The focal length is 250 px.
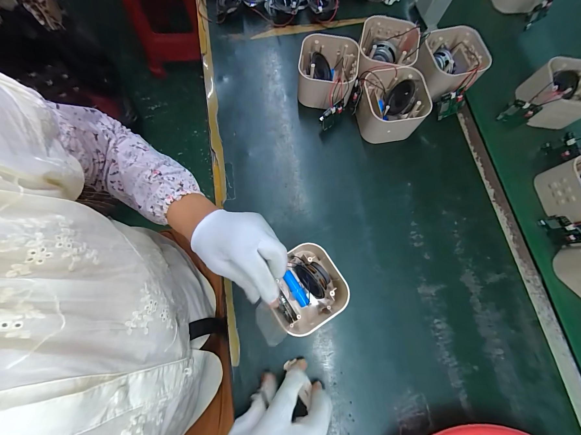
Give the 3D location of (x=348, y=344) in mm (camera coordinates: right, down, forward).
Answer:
(75, 165, 320)

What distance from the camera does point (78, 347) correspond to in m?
0.18

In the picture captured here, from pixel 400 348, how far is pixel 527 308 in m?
0.19

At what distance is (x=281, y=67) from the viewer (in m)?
0.43

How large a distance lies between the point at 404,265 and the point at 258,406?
10.08 inches

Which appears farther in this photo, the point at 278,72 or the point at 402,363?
the point at 278,72

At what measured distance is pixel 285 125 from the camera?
1.329 ft

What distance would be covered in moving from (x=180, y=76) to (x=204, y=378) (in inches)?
58.01

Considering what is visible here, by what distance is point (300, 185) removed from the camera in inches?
14.95

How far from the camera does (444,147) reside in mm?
392

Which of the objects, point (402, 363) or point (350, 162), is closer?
point (402, 363)

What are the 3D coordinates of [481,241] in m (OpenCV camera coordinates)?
(0.276, 0.035, 0.356)

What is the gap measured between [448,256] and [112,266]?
15.80 inches

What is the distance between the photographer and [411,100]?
1.142 feet

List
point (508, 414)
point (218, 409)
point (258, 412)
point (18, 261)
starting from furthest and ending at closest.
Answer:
point (218, 409)
point (508, 414)
point (258, 412)
point (18, 261)

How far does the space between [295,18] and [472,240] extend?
48.3cm

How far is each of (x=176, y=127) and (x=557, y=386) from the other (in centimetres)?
139.6

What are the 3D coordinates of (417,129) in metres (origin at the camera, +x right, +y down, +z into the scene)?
(0.204, -0.142, 0.396)

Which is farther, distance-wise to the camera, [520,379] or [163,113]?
[163,113]

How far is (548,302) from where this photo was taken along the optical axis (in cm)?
34.2

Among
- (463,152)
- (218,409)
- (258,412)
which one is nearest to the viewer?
(258,412)

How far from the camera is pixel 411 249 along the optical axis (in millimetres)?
353

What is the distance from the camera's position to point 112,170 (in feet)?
1.06
